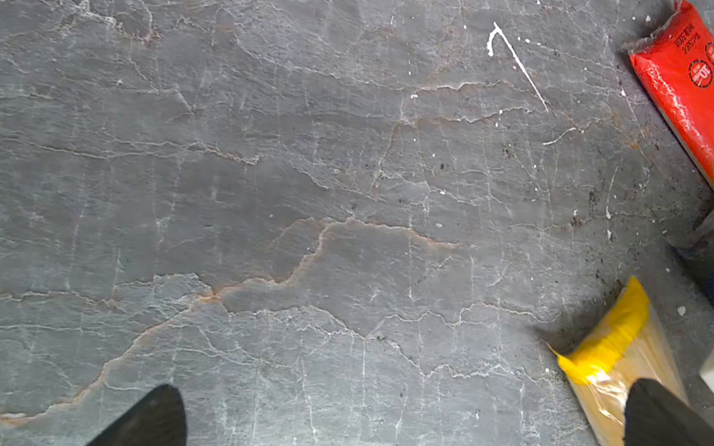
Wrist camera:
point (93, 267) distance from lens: 22 centimeters
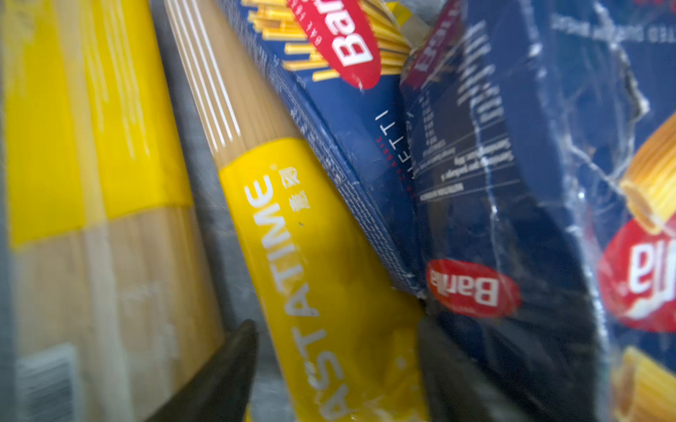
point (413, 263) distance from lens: 11 centimeters
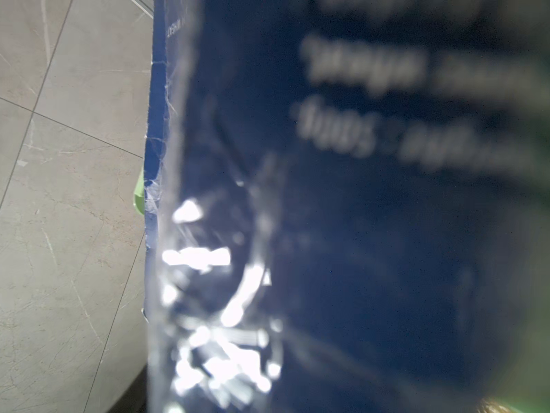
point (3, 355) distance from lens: 40 centimeters
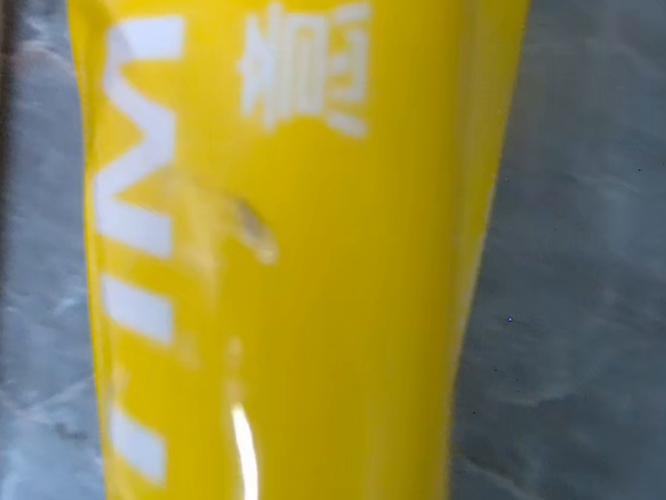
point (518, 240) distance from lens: 10 centimeters
